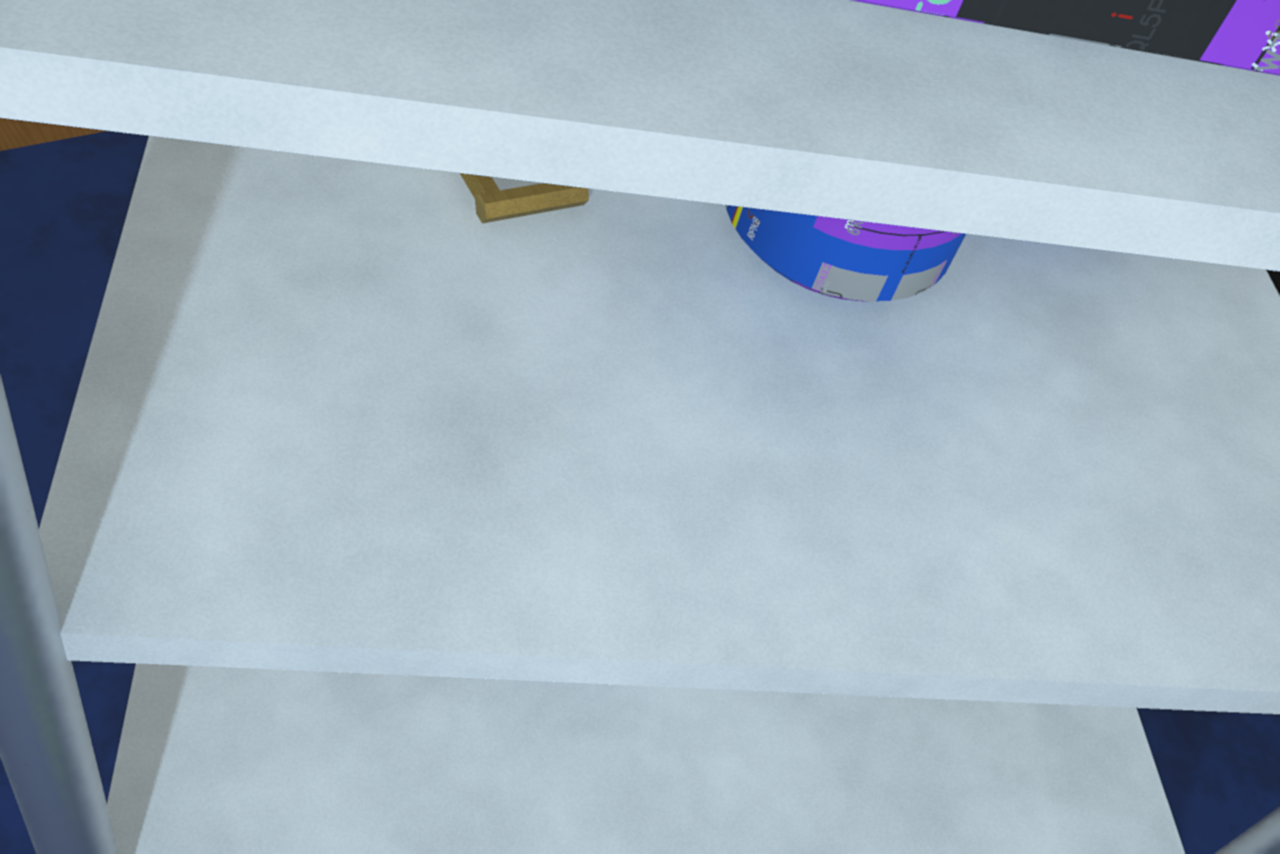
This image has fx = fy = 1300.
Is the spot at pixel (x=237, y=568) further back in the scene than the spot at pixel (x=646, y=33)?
Yep
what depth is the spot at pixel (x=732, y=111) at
~0.191 meters
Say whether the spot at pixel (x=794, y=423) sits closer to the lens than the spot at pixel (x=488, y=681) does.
Yep
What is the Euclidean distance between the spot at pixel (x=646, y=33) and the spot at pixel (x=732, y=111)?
~0.021 meters
